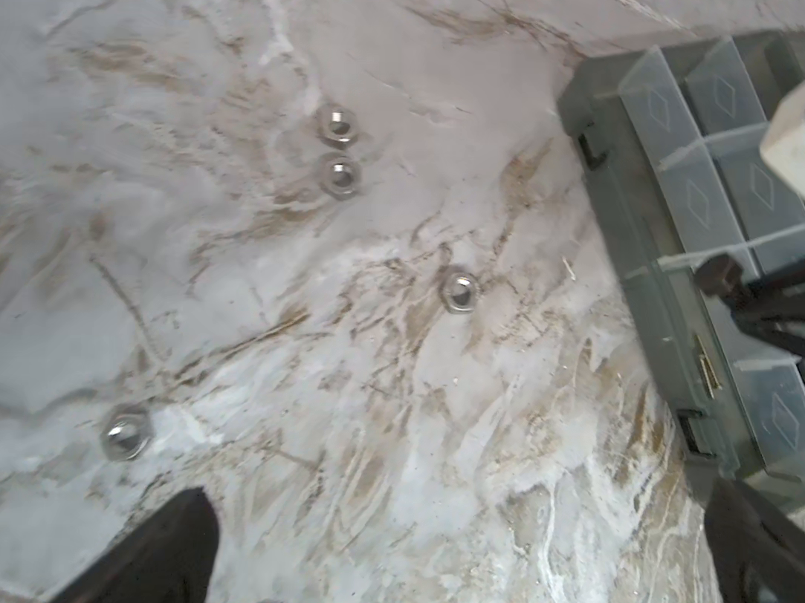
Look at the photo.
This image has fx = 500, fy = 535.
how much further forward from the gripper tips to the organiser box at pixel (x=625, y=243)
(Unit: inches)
9.5 inches
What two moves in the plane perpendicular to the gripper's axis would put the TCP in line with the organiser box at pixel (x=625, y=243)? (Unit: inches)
Right by 4.5 inches, down by 2.8 inches
